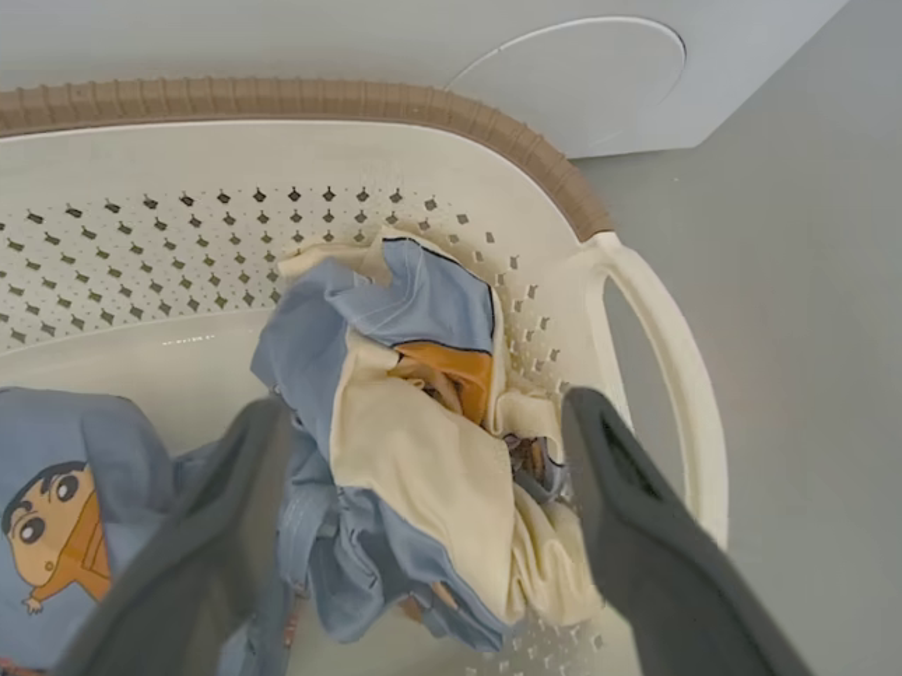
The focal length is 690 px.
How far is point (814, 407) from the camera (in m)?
0.36
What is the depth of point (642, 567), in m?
0.07
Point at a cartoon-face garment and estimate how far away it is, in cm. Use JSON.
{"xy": [53, 510], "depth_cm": 22.4}
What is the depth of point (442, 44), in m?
0.23
